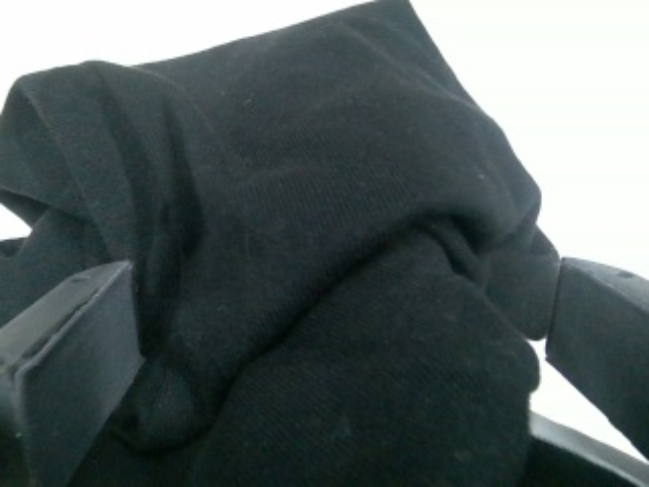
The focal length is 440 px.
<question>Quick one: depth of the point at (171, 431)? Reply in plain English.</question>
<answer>Judging by eye, the point at (171, 431) is 6.7 centimeters from the camera.</answer>
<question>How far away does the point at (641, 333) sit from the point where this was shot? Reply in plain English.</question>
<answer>From the lens, the point at (641, 333) is about 7.0 centimeters away.</answer>
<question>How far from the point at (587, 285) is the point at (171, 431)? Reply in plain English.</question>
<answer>The distance separating the point at (171, 431) and the point at (587, 285) is roughly 7.6 centimeters.</answer>
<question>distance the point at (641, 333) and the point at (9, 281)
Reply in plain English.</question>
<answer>The straight-line distance between the point at (641, 333) and the point at (9, 281) is 11.2 centimeters.</answer>
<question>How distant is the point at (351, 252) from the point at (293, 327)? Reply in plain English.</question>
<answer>The straight-line distance between the point at (293, 327) and the point at (351, 252) is 1.3 centimeters.</answer>
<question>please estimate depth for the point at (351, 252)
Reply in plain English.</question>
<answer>The range from the camera to the point at (351, 252) is 6.0 centimeters.</answer>
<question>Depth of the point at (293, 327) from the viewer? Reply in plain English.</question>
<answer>The point at (293, 327) has a depth from the camera of 6.1 centimeters.</answer>
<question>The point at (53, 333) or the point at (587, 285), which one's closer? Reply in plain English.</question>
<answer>In the depth comparison of the point at (587, 285) and the point at (53, 333), the closer one is the point at (53, 333).</answer>
